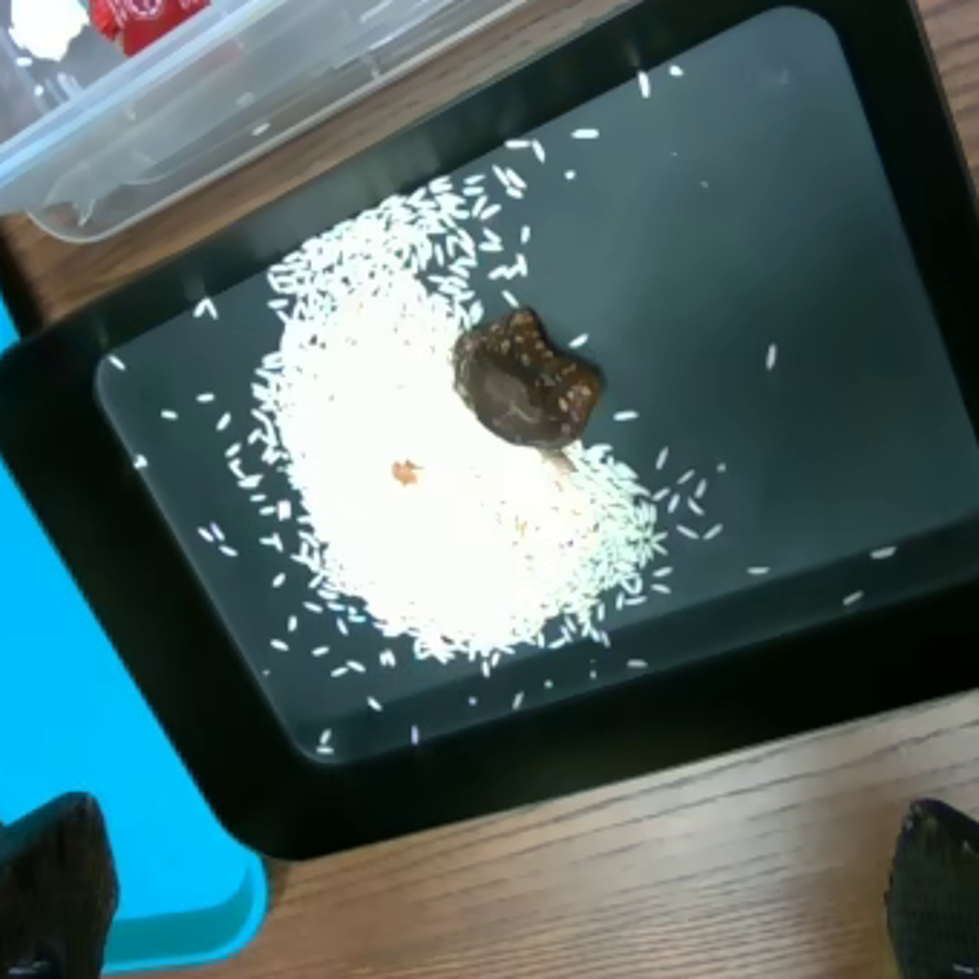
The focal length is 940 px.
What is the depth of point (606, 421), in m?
0.28
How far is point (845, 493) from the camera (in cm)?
27.0
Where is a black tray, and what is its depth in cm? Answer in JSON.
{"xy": [776, 231], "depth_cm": 25.0}
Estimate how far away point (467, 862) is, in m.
0.35
